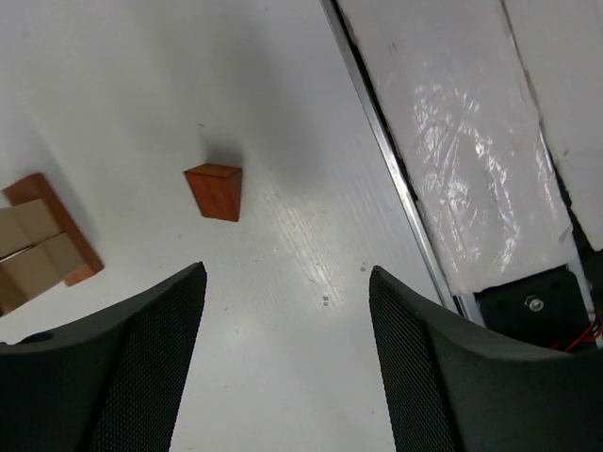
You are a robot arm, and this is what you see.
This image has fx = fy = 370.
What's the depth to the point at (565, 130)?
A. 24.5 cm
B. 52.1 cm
A
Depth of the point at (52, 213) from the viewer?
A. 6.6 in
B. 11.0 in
B
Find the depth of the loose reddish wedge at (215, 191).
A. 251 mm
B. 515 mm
A
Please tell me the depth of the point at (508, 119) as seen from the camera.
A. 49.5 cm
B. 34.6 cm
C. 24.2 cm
C
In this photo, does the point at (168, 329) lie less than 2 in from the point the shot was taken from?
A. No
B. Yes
A
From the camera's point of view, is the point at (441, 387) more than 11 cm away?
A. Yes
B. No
B
